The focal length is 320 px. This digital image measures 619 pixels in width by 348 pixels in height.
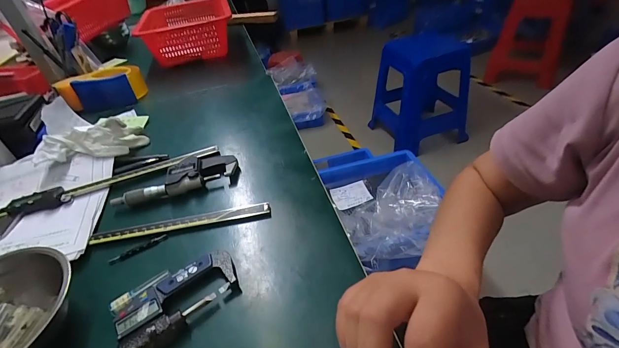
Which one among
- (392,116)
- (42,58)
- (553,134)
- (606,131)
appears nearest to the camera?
(606,131)

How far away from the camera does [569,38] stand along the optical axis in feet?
5.023

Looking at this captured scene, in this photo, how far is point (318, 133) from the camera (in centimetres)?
177.0

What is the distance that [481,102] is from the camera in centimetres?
172.9

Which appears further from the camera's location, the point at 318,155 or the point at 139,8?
the point at 318,155

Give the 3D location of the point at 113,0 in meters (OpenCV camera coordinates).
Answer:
(-0.469, -0.414, 0.758)

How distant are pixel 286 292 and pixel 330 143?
1.543m

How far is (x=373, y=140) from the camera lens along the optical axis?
1649 mm

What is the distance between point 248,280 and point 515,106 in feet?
6.022

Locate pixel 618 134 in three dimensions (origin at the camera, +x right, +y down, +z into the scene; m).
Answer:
(0.199, -0.025, 0.204)

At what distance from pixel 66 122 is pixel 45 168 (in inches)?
4.34

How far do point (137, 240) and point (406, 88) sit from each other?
1.356 meters

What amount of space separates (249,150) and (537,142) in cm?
34.3

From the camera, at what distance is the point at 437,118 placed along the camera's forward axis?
4.704 ft

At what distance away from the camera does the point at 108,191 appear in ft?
1.381

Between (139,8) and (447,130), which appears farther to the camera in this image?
(447,130)

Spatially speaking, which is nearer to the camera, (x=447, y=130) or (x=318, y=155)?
(x=447, y=130)

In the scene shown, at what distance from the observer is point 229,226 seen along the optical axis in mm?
365

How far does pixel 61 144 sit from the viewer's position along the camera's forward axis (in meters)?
0.443

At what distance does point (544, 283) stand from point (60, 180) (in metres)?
0.700

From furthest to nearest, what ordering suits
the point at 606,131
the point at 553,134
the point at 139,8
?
the point at 139,8, the point at 553,134, the point at 606,131

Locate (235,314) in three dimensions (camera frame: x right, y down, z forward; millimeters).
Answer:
(-68, 128, 289)

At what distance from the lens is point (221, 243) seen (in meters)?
0.349
